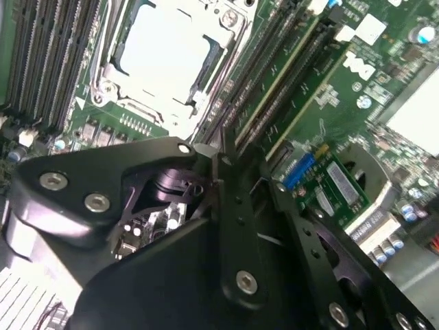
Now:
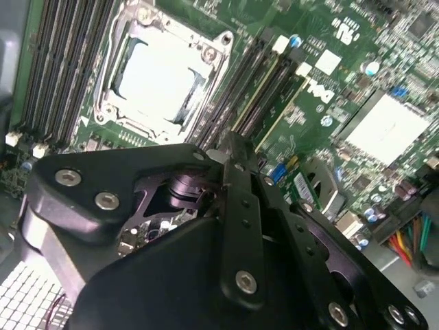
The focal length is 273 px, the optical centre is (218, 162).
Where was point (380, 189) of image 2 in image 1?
[420, 183]
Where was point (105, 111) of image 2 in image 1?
[104, 90]
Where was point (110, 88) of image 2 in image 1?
[110, 62]
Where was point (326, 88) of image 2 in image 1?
[365, 62]
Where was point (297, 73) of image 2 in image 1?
[337, 39]
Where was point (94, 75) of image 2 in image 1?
[90, 47]
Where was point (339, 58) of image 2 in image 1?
[383, 24]
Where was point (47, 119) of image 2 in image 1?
[36, 101]
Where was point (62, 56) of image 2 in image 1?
[52, 22]
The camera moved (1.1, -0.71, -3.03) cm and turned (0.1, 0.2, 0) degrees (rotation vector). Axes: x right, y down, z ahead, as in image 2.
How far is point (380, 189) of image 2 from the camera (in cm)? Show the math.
Match in image 1: (420, 183)
Lens distortion: small
Without the rotation = (420, 183) rotated by (-0.1, -0.2, 0) degrees = (419, 183)
Disparity in x = 419 - 380 = 39 px
Pixels from centre = 419 - 218 = 201 px
Depth = (focal length · move right - pixels from centre · move ahead) / disparity = (273 · 1.1 - 201 · (-3.03)) / 39 = (300.3 - (-609.03)) / 39 = 909.33 / 39 = 23.3 cm
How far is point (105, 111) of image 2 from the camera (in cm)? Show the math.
Match in image 1: (104, 90)
Lens distortion: small
Without the rotation = (104, 90) rotated by (-0.1, -0.2, 0) degrees = (103, 90)
Disparity in y = 90 - 111 = -21 px
Pixels from centre = 90 - 162 = -72 px
Depth = (focal length · move down - pixels from centre · move ahead) / disparity = (273 · (-0.71) - (-72) · (-3.03)) / (-21) = (-193.83 - 218.16) / (-21) = -411.99 / (-21) = 19.6 cm
